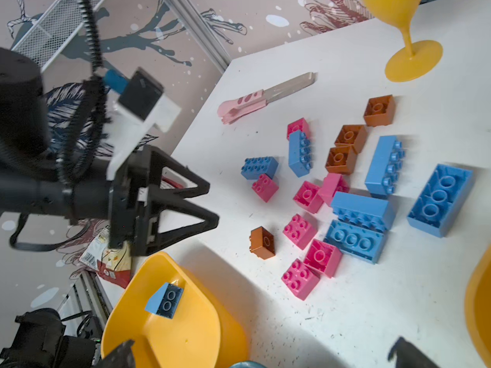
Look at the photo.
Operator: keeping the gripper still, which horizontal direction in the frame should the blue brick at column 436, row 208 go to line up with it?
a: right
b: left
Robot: b
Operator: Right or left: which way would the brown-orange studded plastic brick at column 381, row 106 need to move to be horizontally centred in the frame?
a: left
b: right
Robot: a
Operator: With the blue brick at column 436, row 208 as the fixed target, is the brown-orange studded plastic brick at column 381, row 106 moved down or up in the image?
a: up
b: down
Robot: b
